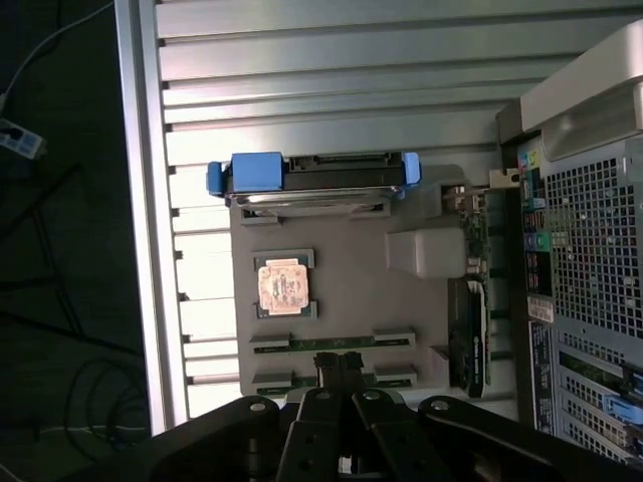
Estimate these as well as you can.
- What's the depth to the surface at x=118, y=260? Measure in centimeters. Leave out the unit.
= 115.3
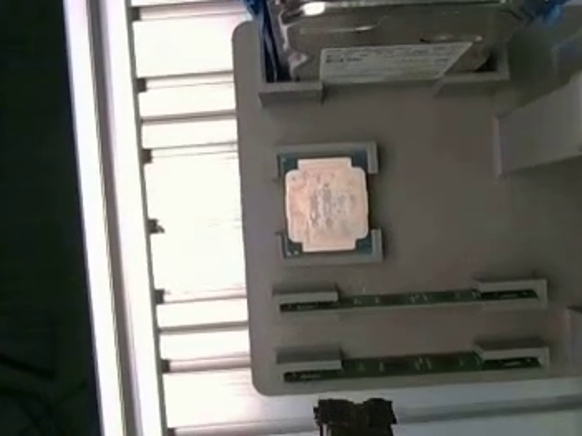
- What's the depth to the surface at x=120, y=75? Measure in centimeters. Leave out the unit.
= 37.1
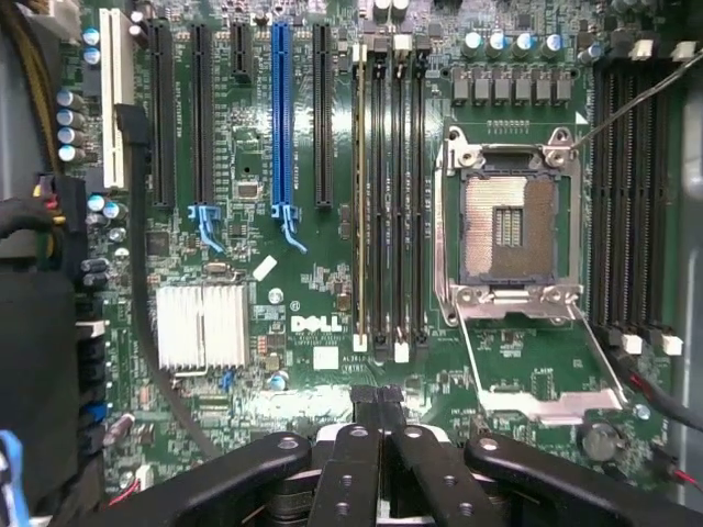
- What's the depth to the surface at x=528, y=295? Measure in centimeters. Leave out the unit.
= 22.3
